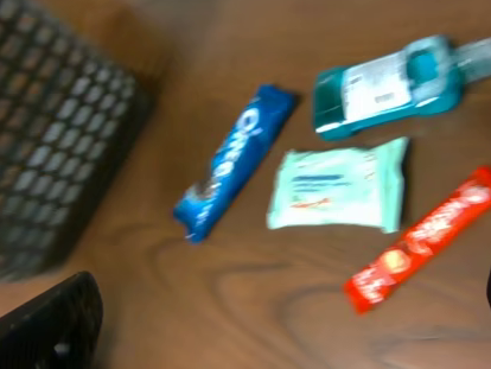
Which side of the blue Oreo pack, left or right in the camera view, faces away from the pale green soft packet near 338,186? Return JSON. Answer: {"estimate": "left"}
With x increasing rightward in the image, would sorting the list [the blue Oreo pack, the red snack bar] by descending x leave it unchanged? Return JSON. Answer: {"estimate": "no"}
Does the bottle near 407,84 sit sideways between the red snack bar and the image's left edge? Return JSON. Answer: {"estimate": "yes"}
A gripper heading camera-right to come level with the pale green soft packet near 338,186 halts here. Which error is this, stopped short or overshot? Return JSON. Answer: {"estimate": "stopped short"}
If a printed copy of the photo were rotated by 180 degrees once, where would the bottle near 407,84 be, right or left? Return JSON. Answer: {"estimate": "left"}
